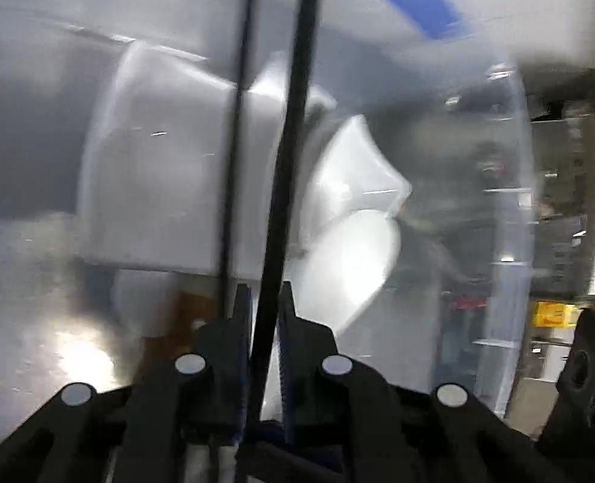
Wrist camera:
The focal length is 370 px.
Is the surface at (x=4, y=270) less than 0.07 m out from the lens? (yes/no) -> no
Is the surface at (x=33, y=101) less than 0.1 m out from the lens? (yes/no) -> no
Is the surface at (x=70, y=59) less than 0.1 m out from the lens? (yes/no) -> no
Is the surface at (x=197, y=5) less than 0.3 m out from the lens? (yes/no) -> yes
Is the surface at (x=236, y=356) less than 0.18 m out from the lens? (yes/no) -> yes
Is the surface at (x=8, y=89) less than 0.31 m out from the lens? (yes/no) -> yes
